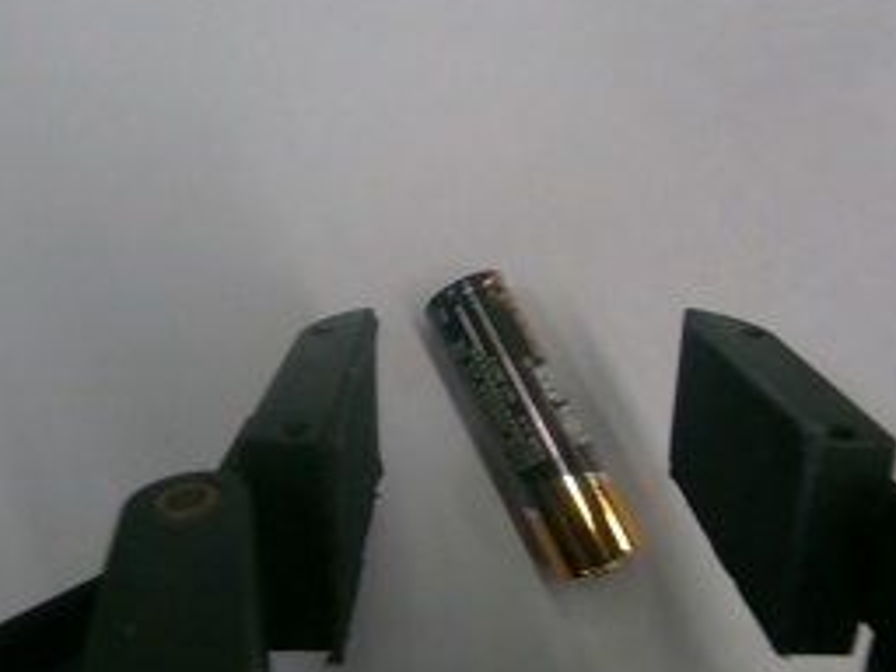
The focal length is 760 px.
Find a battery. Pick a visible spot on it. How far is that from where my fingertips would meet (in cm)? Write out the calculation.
Where the fingertips would meet: pixel (517, 383), depth ~ 11.2 cm
Battery: pixel (575, 519), depth ~ 11.7 cm
Ahead = object depth - fingertip depth = 11.7 - 11.2 = 0.5 cm
Right of the fingertips ~ 0.9 cm
Down from the fingertips ~ 2.1 cm
Straight-line distance = sqrt(ahead**2 + right**2 + down**2) = sqrt(0.5**2 + 0.9**2 + 2.1**2) = 2.3 cm
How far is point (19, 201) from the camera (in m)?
0.144
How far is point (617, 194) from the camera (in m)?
0.138
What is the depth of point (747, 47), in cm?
14.2
